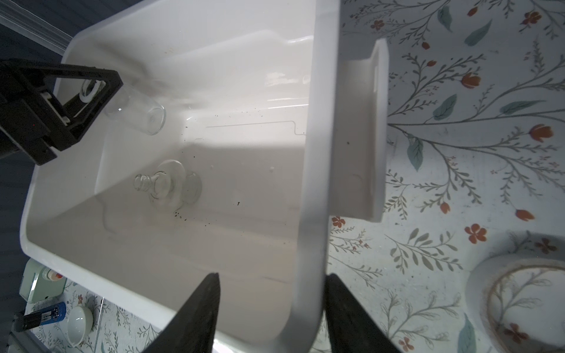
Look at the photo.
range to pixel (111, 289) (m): 0.137
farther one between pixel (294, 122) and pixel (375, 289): pixel (294, 122)
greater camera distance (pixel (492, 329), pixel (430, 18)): pixel (430, 18)
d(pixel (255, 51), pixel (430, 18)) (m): 0.217
